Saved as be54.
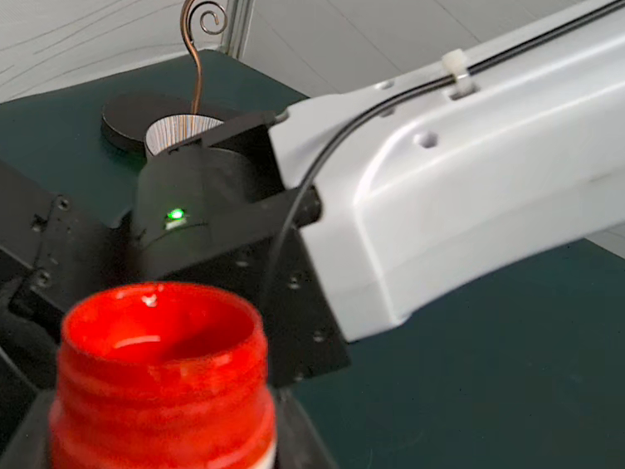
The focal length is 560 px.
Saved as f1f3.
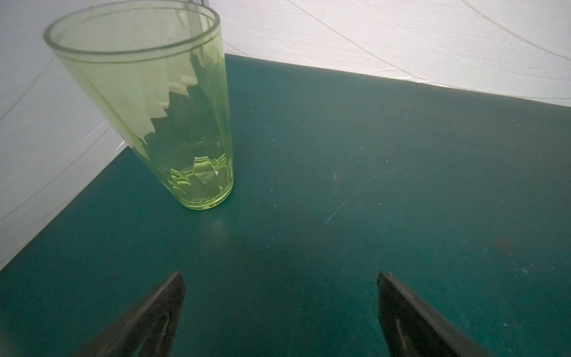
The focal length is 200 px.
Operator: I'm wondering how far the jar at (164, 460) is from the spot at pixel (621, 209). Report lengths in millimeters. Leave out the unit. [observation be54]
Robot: 156
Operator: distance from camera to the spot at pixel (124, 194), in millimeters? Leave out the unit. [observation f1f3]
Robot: 197
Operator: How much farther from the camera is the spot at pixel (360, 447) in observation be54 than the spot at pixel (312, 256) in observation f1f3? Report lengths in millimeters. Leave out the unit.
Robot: 248
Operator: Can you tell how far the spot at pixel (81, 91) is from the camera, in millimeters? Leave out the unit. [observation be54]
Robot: 658
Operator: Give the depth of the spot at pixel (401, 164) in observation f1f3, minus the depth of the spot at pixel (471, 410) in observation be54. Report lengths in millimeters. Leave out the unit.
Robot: -237
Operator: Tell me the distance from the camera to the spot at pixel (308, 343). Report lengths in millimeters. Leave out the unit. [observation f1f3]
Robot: 133
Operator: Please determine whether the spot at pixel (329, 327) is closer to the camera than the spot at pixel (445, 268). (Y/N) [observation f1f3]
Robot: Y
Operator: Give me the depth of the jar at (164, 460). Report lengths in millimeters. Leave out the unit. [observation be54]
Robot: 73
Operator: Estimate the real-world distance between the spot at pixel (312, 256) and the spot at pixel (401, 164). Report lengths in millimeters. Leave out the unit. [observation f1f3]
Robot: 152
